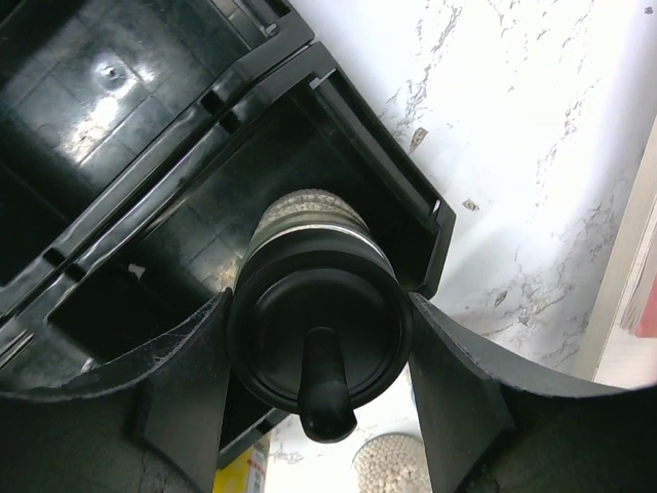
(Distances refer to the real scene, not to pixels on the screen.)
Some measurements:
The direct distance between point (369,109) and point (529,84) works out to 4 inches.
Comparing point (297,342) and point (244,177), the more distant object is point (244,177).
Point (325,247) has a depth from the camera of 5 inches.
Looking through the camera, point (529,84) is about 9 inches away.
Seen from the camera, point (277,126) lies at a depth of 9 inches.
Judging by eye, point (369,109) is 8 inches from the camera.
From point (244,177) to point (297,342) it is 5 inches.
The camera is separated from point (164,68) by 9 inches.
